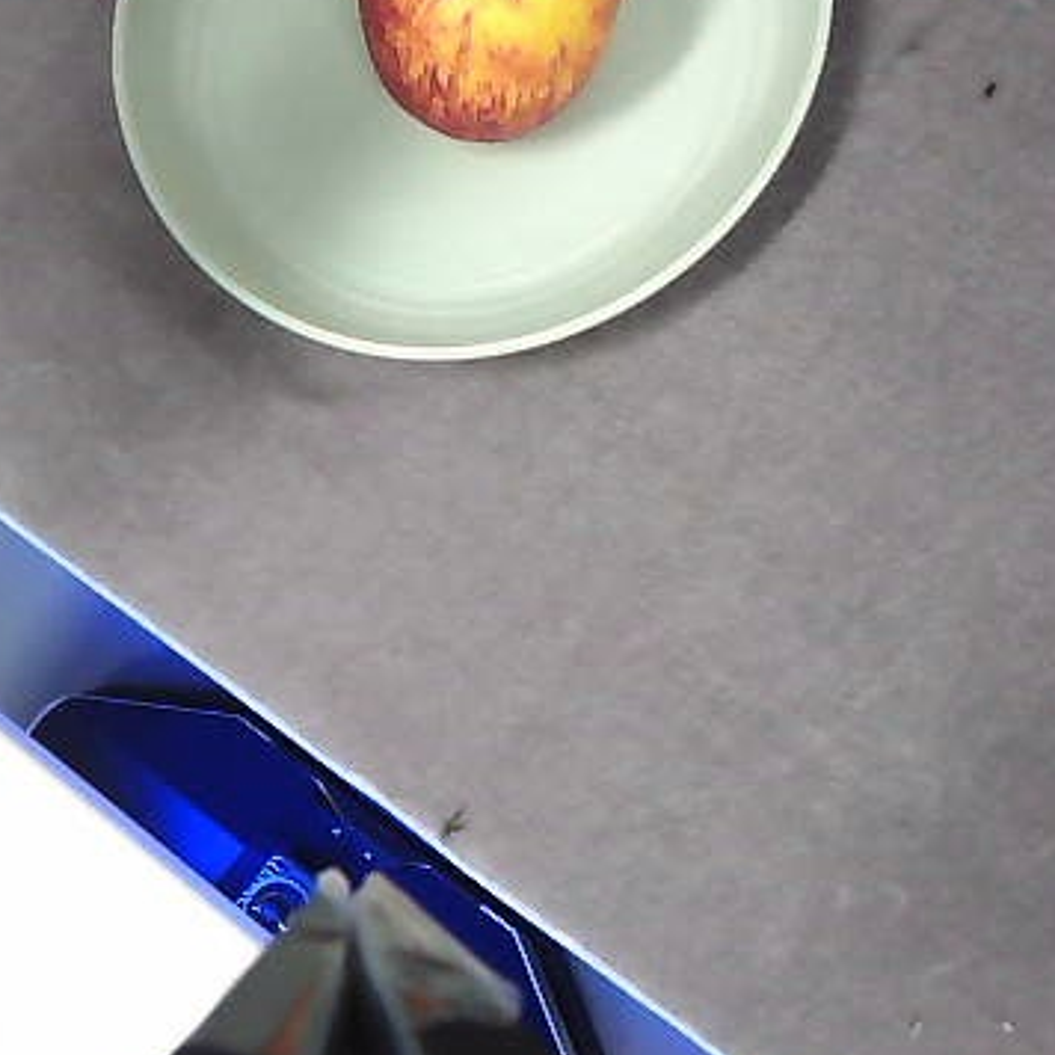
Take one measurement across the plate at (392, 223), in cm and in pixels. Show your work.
Real span ≈ 18.1 cm
Edge pixels: (131, 157), (780, 157)
Apparent span = 780 - 131 = 649 px
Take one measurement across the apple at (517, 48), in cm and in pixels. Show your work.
Real span ≈ 6.0 cm
Edge pixels: (368, 48), (603, 48)
Apparent span = 603 - 368 = 235 px
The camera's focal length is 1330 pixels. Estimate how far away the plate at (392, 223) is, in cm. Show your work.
Distance = focal length * real span / apparent span = 1330 * 18.1 / 649 = 37.1 cm
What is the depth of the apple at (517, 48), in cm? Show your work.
Distance = focal length * real span / apparent span = 1330 * 6.0 / 235 = 34.0 cm
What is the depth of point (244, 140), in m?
0.408
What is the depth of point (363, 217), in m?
0.396
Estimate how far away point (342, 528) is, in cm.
38.6
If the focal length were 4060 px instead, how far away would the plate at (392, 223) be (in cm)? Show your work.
Distance = focal length * real span / apparent span = 4060 * 18.1 / 649 = 113.2 cm
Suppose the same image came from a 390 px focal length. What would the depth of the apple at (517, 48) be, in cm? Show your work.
Distance = focal length * real span / apparent span = 390 * 6.0 / 235 = 10.0 cm
